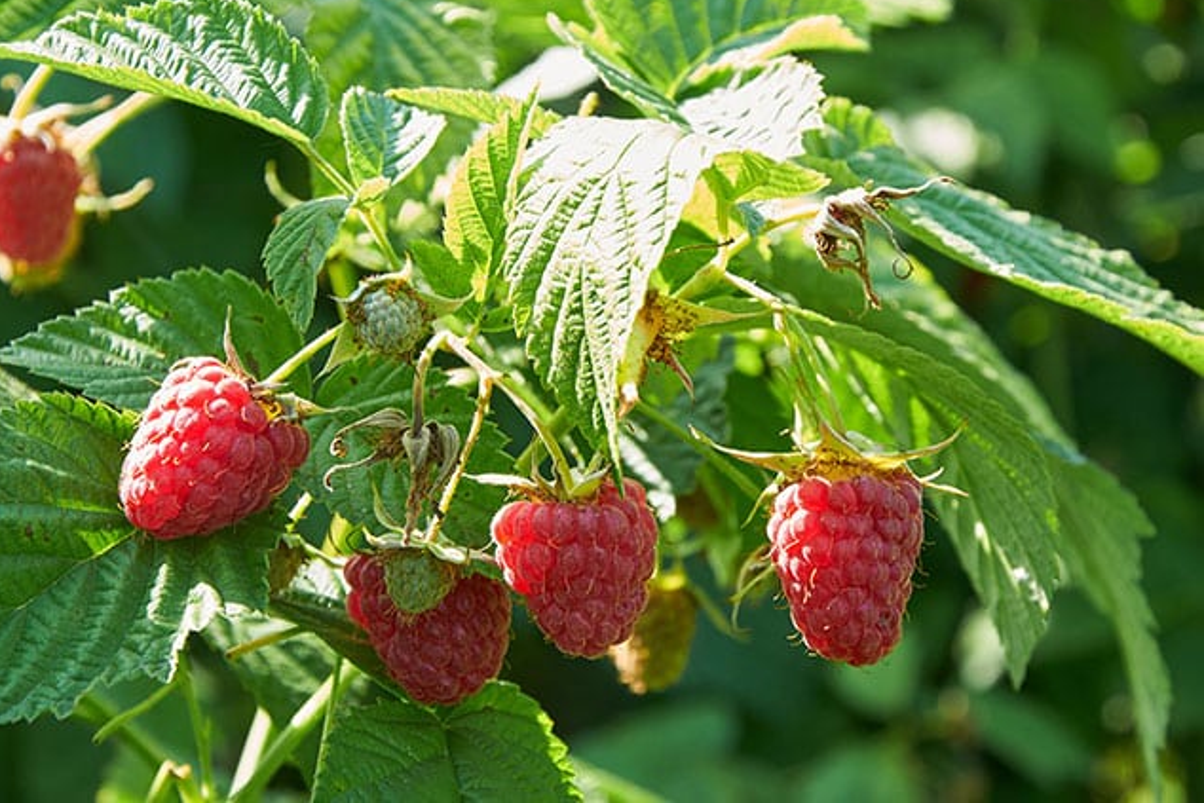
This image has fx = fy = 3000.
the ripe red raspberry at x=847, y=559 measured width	1.6 centimeters.
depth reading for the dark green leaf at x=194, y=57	34.9 centimeters.
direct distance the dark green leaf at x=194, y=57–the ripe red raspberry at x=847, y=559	9.5 centimeters.
